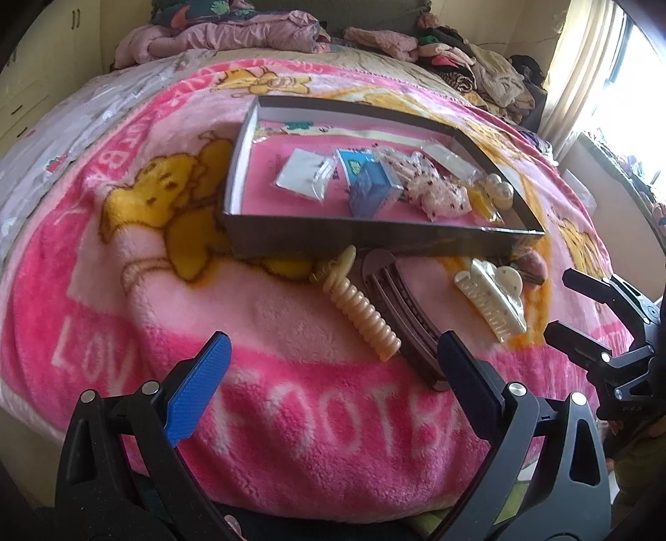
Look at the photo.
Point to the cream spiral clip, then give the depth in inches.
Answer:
360,310, 6.1 inches
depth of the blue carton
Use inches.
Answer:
Approximately 7.0 inches.
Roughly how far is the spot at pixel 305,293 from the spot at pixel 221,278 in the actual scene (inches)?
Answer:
Approximately 2.2 inches.
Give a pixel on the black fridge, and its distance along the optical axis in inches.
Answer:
Not found.
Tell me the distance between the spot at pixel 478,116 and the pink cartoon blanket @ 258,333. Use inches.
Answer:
Approximately 32.9 inches.
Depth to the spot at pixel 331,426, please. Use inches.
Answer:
Approximately 4.9 inches.
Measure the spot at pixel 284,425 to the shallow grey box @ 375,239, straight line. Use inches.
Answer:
Approximately 5.0 inches.
